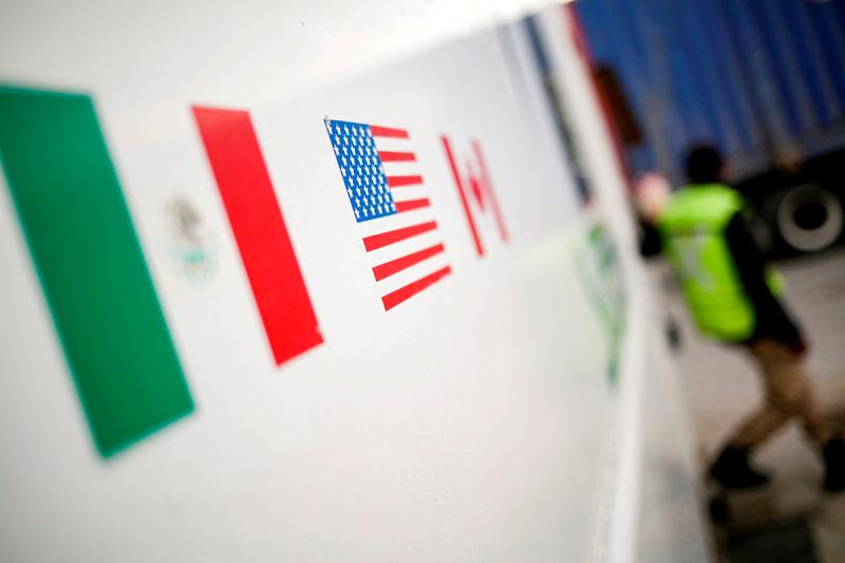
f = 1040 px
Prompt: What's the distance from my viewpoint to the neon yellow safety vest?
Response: 14.2ft

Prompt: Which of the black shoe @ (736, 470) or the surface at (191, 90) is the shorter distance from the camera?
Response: The surface at (191, 90)

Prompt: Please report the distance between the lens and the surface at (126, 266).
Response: 4.8ft

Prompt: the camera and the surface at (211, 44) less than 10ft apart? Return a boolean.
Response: True

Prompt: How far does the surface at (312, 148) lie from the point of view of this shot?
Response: 5.7ft

